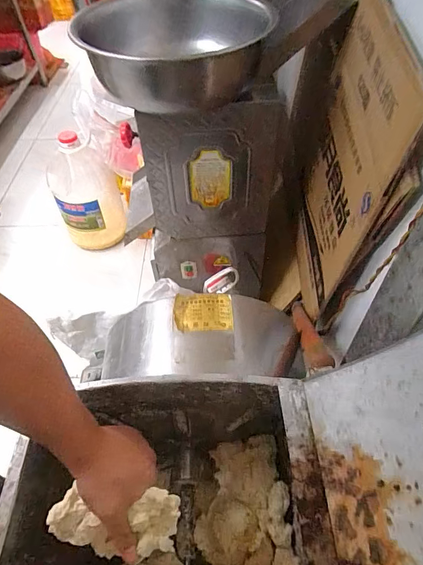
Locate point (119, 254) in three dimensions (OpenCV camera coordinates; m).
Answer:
(-0.435, -0.133, 1.773)

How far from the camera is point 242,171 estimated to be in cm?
88.2

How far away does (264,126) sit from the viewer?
804mm

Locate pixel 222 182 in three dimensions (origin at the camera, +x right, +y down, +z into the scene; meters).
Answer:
(0.025, -0.238, 0.896)

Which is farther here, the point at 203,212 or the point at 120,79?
the point at 203,212

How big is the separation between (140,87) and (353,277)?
1.748 feet

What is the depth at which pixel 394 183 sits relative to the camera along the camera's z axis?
0.548 metres

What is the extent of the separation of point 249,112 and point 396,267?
16.98 inches

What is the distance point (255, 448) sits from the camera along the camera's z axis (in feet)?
1.915

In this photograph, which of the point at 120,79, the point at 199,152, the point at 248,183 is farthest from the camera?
the point at 248,183

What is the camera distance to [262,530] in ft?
1.691

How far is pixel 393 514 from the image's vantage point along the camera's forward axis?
34.2cm

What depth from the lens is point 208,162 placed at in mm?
847

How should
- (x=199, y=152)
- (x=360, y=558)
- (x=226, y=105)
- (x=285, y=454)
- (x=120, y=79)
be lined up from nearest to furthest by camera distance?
(x=360, y=558), (x=285, y=454), (x=120, y=79), (x=226, y=105), (x=199, y=152)

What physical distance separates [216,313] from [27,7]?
2.436m

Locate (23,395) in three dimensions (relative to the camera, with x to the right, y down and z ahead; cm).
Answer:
(-17.6, 10.5, 35.4)

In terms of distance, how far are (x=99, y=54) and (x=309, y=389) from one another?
0.609m

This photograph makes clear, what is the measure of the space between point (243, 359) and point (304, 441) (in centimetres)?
16.3

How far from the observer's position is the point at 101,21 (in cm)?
79.6

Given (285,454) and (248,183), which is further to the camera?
(248,183)

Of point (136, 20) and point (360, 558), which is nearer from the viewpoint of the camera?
point (360, 558)

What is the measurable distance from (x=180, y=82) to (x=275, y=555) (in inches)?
28.38

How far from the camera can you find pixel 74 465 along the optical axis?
1.304 ft
